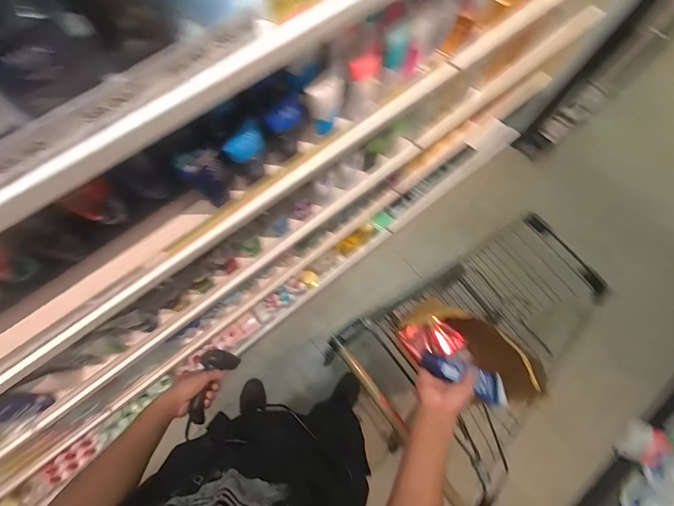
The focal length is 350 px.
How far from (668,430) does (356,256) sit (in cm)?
176.5

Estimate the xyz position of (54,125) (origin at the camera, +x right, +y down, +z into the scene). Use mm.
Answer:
(-255, -115, 314)

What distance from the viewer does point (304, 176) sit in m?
0.707

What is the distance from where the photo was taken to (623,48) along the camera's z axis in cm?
160.2

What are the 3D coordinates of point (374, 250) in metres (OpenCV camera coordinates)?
(0.204, -0.015, 1.914)

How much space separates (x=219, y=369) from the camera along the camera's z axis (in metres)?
0.861

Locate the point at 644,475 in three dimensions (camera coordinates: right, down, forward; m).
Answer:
(1.397, 1.012, 1.583)

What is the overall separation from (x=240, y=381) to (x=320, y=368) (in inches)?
16.63

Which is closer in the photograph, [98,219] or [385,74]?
[98,219]

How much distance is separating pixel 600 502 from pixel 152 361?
2071mm

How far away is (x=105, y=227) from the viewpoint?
574mm

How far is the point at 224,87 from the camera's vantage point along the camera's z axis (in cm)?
39.0

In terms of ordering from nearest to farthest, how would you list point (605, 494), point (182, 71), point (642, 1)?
point (182, 71)
point (642, 1)
point (605, 494)

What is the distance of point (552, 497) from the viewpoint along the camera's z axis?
1.827 metres

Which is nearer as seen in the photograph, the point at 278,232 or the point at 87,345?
the point at 87,345

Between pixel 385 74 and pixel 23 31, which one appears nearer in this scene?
pixel 23 31

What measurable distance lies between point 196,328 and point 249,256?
0.447 m

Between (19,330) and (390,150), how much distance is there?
3.196ft

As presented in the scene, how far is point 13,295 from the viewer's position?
555 millimetres

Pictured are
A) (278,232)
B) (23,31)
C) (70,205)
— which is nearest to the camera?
(23,31)

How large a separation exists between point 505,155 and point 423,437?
2.531 meters

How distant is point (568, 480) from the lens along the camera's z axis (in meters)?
1.892

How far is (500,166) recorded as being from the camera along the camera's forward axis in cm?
264.6
